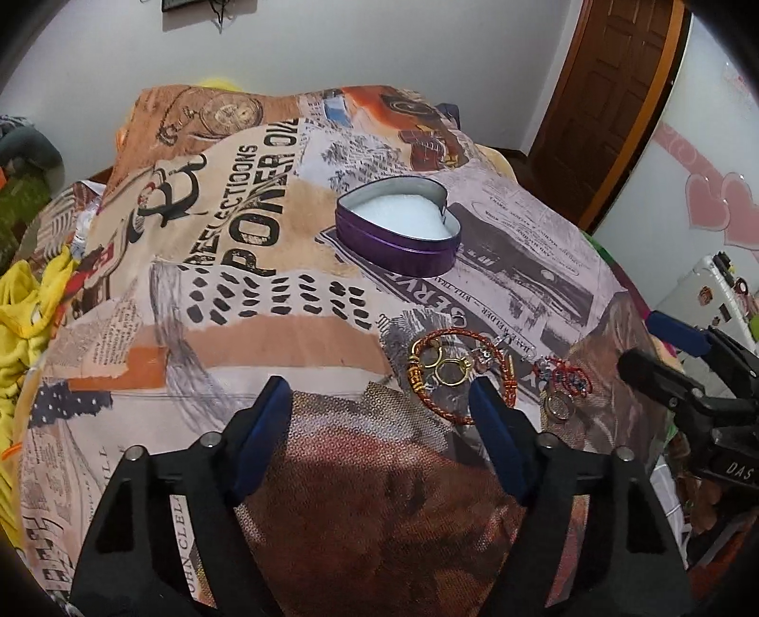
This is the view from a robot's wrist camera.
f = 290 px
Give the 3D distance separating the purple heart-shaped box at pixel x=399, y=253 and the newspaper-print bed blanket at pixel x=214, y=279. In cm, please.
=> 12.6 centimeters.
How wide does the hand have to open to take the purple heart-shaped box, in cm?
=> 9.7 centimeters.
What depth would a depth sensor at the camera report for the newspaper-print bed blanket, in cm?
=> 15.7 centimeters.
